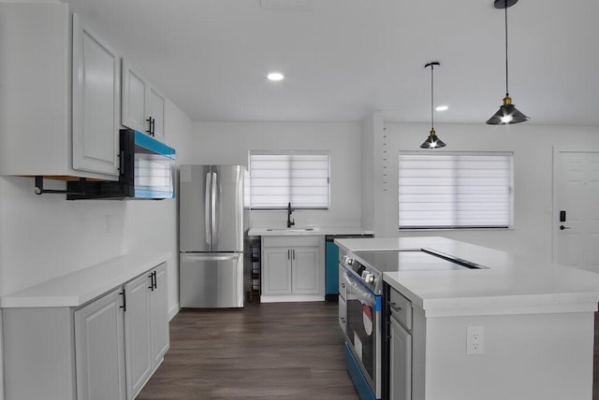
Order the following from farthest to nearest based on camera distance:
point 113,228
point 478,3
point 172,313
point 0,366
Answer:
point 172,313 → point 113,228 → point 478,3 → point 0,366

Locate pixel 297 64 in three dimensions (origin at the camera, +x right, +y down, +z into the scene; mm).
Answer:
(-19, -1120, 2650)

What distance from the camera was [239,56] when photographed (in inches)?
98.7

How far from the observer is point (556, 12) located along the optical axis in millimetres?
1945

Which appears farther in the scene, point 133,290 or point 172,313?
point 172,313

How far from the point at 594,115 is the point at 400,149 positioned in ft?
8.42

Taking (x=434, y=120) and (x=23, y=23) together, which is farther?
(x=434, y=120)

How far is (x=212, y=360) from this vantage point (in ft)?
8.71

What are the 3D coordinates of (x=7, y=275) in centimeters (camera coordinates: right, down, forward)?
(-135, 35, 149)

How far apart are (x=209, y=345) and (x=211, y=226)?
135 centimetres

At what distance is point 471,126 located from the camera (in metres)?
4.77

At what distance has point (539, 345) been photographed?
4.31ft

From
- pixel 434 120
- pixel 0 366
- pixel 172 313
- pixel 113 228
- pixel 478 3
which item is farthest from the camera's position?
pixel 434 120

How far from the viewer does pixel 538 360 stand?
1318 millimetres

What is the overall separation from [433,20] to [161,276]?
2.59m

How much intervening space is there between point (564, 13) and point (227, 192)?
3245 millimetres

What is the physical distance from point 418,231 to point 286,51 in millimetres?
3323

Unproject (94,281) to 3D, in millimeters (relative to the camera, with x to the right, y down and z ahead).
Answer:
(-1084, 434, 1709)

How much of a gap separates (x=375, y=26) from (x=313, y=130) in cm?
260

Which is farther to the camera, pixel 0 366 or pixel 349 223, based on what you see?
pixel 349 223

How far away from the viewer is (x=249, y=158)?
4645 mm

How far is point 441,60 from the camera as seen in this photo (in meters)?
2.60

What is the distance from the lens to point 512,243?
4.80 metres
